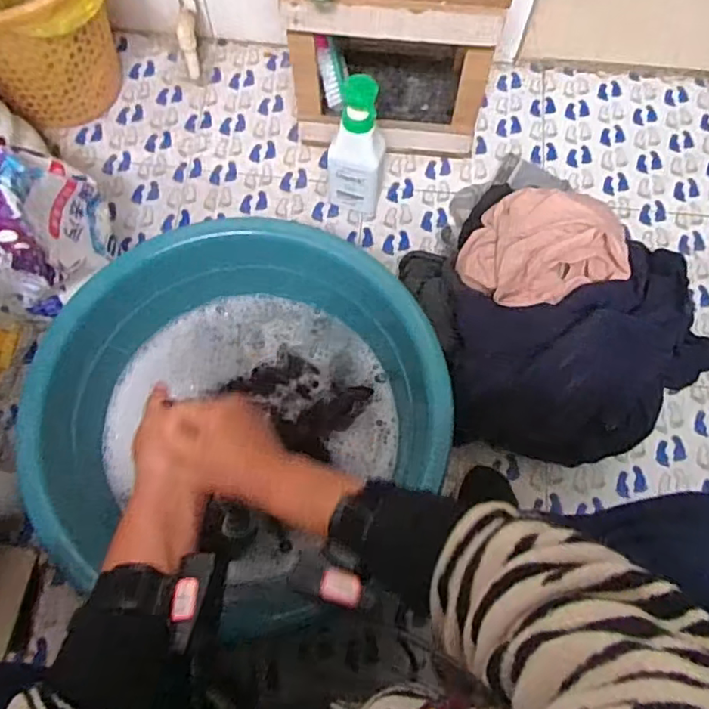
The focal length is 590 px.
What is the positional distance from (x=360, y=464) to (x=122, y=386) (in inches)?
13.31

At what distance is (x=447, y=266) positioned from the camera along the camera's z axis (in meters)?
0.871

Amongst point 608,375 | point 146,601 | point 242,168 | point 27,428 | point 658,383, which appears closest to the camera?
point 146,601

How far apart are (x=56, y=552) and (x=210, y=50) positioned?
2.865ft

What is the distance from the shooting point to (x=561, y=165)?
1016mm

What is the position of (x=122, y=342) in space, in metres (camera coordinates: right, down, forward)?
(-0.305, -0.015, 0.781)

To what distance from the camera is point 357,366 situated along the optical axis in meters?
0.828

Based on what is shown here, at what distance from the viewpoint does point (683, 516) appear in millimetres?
418

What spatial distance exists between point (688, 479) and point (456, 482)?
0.331 metres

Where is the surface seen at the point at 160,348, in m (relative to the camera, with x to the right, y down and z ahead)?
(-0.268, -0.008, 0.820)

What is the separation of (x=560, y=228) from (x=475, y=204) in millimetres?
197

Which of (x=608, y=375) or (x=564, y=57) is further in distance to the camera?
(x=564, y=57)

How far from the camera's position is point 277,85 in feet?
3.443

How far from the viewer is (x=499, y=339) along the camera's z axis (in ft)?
2.465

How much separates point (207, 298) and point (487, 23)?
1.706ft

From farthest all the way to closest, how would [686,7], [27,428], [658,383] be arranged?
[686,7]
[658,383]
[27,428]

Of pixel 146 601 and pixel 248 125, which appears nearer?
pixel 146 601

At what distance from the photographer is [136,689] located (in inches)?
15.42

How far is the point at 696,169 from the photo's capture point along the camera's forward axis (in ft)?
3.305

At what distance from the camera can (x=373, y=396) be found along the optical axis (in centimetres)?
81.5

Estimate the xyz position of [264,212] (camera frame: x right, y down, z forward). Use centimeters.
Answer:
(-14.7, -23.5, 97.6)

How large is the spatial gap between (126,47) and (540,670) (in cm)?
116.6

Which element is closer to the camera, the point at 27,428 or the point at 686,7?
the point at 27,428
